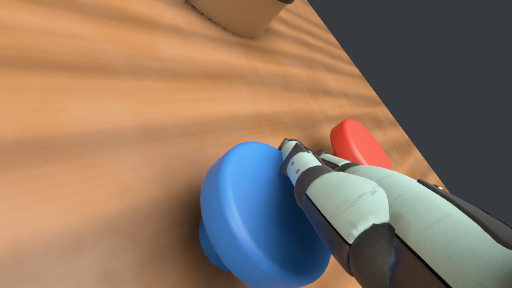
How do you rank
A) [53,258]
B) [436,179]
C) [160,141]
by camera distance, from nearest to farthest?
1. [53,258]
2. [160,141]
3. [436,179]

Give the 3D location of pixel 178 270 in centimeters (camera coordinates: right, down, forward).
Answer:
(-3.2, 5.3, 12.6)

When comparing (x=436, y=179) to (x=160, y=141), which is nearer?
(x=160, y=141)

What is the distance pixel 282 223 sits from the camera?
12.1 centimetres

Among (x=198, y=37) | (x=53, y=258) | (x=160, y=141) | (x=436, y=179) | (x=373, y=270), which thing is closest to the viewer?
(x=373, y=270)

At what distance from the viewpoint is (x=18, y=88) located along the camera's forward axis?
0.12 m

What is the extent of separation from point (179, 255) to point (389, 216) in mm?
91

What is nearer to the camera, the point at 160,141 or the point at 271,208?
the point at 271,208

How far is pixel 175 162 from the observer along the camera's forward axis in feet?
0.52

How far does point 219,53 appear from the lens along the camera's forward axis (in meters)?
0.26

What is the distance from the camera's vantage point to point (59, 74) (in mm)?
140

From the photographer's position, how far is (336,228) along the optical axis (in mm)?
82

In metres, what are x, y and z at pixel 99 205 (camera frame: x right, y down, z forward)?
(-0.062, 0.024, 0.119)

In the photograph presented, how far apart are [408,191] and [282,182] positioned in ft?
0.21

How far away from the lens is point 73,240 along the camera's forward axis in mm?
106

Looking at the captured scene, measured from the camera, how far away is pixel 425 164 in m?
0.57

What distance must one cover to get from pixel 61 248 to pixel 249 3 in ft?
0.80

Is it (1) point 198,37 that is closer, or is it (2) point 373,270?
(2) point 373,270

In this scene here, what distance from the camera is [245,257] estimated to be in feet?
0.34

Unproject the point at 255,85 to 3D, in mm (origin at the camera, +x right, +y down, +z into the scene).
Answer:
(0, -52, 269)

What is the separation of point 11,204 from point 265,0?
0.817 ft

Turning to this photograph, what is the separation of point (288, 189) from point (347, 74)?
0.45m

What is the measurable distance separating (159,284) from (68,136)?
0.07m
